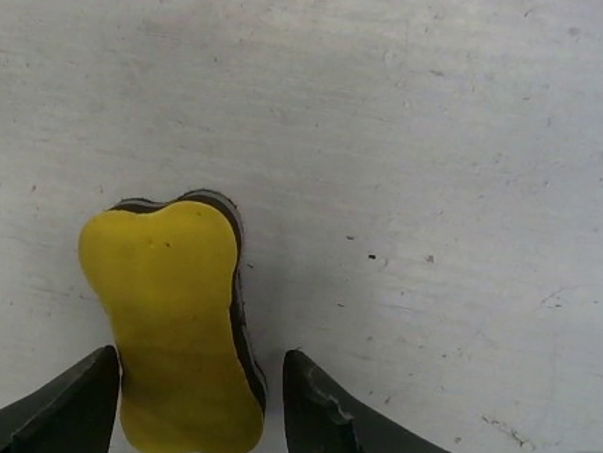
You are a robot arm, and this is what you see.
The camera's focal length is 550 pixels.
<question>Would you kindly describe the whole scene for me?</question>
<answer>A yellow object with rounded ends and a narrower middle, backed by a dark layer, lies on a pale grey surface. The surface is marked with scratches and scattered dark specks. Two black gripper fingers reach in from the bottom of the view, one on either side of the object.</answer>
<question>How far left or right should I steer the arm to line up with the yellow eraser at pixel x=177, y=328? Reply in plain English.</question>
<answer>I need to move sideways to line up with the yellow eraser at pixel x=177, y=328, and the move is 0.5 centimeters to the left.</answer>
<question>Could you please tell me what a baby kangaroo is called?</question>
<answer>A baby kangaroo is called a joey.</answer>
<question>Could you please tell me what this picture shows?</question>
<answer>The picture shows a yellow, bone-shaped object with a dark underside, which looks like an eraser, on a scuffed pale grey surface between two black gripper fingers.</answer>
